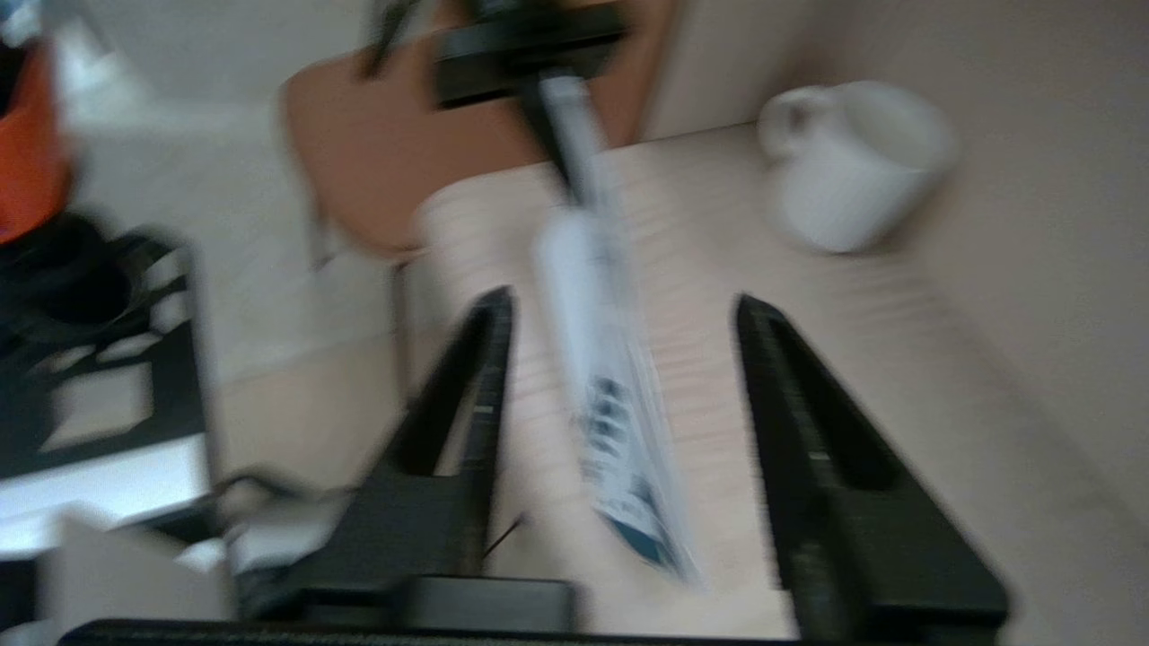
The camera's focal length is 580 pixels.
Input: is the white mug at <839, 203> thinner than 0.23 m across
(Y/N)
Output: Y
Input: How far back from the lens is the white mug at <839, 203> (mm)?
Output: 405 mm
